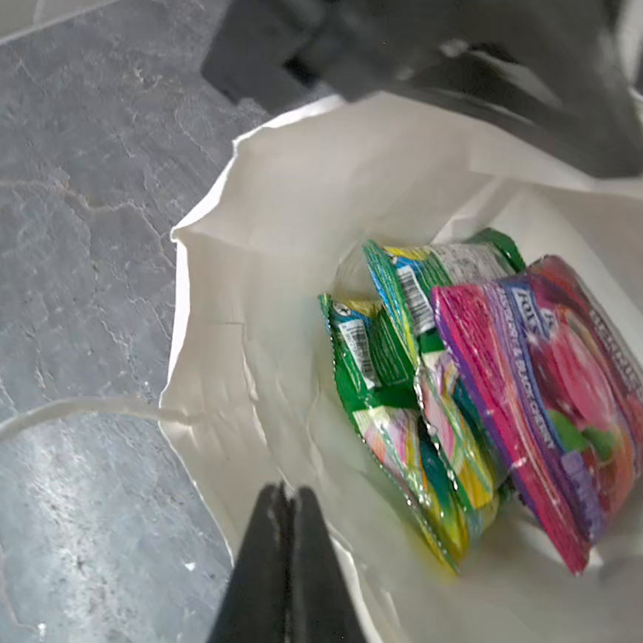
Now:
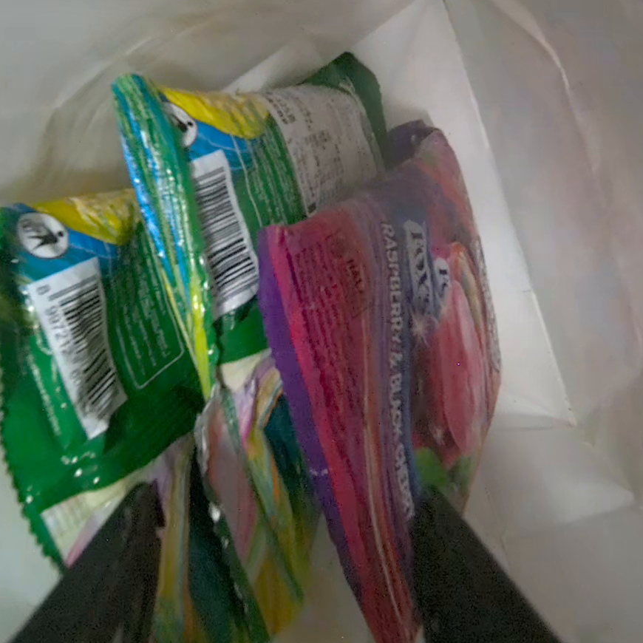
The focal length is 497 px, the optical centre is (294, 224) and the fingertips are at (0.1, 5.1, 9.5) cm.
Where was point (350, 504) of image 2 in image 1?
[508, 434]
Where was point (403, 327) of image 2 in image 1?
[518, 336]
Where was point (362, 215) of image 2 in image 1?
[483, 285]
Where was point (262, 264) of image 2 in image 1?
[435, 309]
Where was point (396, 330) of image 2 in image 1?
[514, 337]
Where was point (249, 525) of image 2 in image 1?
[451, 440]
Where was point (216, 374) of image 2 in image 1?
[420, 359]
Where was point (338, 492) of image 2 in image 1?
[498, 426]
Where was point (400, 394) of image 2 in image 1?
[526, 373]
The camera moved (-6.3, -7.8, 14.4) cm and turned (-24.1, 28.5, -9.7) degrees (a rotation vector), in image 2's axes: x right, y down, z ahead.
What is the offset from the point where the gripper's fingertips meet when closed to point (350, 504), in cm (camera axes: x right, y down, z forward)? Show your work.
In image 1: (508, 434)
Lens distortion: small
Corrected for the turn = (508, 434) rotated by (24.1, -28.5, 9.7) degrees = (224, 213)
Disparity in y = 213 − 504 = -291 px
Pixels from centre = 213 − 224 = -11 px
Depth = (focal length × move down − pixels from centre × move ahead) / disparity = (497 × (-7.8) − (-11) × 14.4) / (-291) = (-3876.6 − (-158.4)) / (-291) = -3718.2 / (-291) = 12.8 cm
Right of the camera ≈ 1.5 cm
Down from the camera ≈ 6.7 cm
Offset = (right, down, depth) − fingertips = (1.5, 6.7, 12.8) − (0.1, 5.1, 9.5) = (1.4, 1.6, 3.3) cm
Between the fingers? no
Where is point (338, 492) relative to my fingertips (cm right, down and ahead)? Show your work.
In image 1: (498, 426)
Lens distortion: small
Corrected for the turn = (498, 426) rotated by (24.1, -28.5, 9.7) degrees = (218, 206)
Disparity in y = 206 − 492 = -286 px
Pixels from centre = 206 − 224 = -18 px
Depth = (focal length × move down − pixels from centre × move ahead) / disparity = (497 × (-7.8) − (-18) × 14.4) / (-286) = (-3876.6 − (-259.2)) / (-286) = -3617.4 / (-286) = 12.6 cm
Right of the camera ≈ 1.1 cm
Down from the camera ≈ 6.3 cm
Offset = (right, down, depth) − fingertips = (1.1, 6.3, 12.6) − (0.1, 5.1, 9.5) = (1.0, 1.2, 3.1) cm
Between the fingers? no
